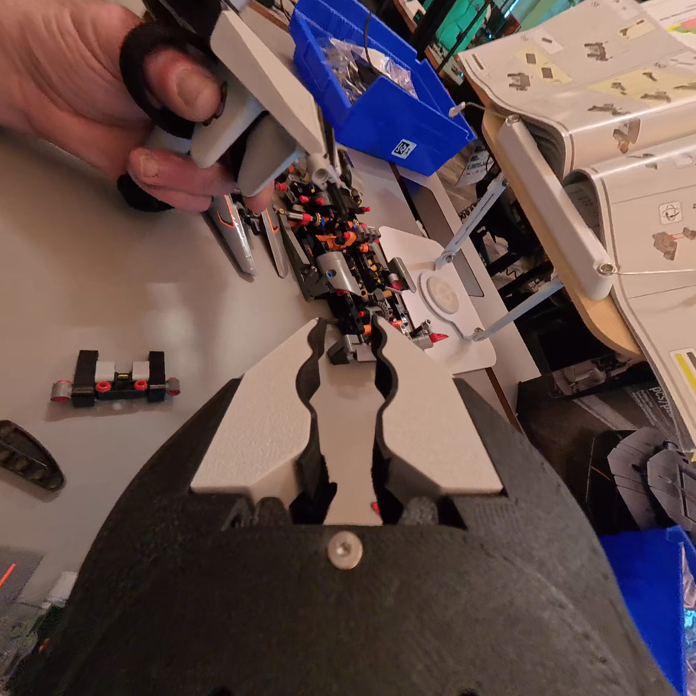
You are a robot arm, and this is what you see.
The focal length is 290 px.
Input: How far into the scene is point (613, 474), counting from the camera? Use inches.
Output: 13.3 in
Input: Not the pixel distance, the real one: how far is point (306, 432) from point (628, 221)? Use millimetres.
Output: 311 mm
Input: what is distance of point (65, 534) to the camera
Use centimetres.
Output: 13.5 cm
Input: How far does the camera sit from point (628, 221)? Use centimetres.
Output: 23.5 cm
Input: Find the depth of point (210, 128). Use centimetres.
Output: 13.9 cm
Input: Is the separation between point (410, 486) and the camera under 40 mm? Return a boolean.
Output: false
